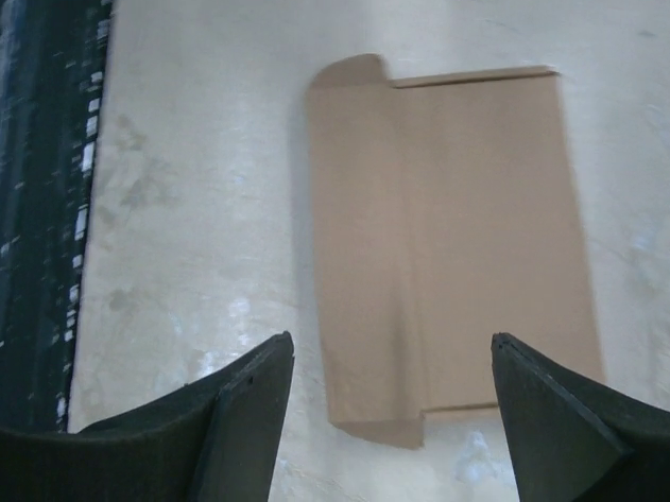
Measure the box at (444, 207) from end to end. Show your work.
Physical span: about 18.0 cm
Edges: (430, 77), (468, 415)
Span in pixels = sqrt((468 - 430)^2 + (415 - 77)^2) = 340 px
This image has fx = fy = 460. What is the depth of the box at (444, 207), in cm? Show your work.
Distance from the camera = focal length * physical span / span in pixels = 460 * 18.0 / 340 = 24.4 cm
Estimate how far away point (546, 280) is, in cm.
23.6
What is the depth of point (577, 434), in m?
0.081
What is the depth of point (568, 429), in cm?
8.5
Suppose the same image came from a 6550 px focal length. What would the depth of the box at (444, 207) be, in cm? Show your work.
Distance from the camera = focal length * physical span / span in pixels = 6550 * 18.0 / 340 = 346.8 cm
